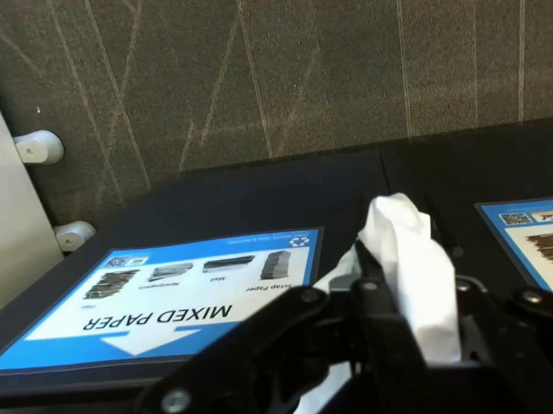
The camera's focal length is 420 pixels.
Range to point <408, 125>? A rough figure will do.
0.85 metres, roughly.
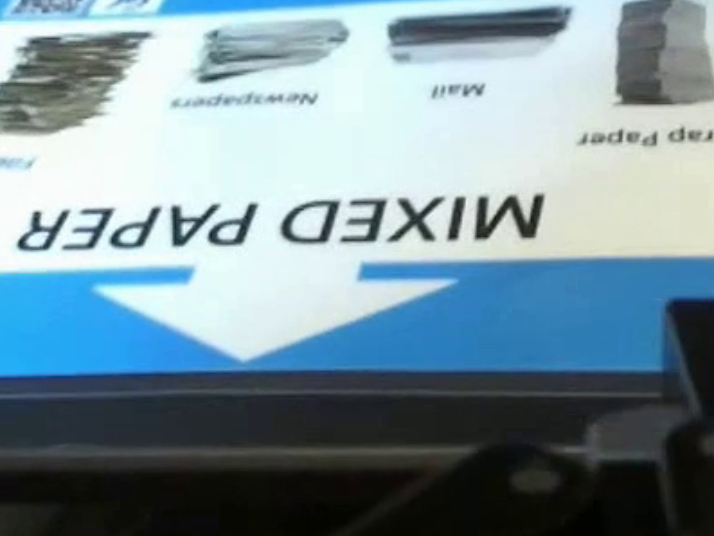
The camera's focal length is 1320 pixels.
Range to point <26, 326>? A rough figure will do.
0.35 metres, roughly.
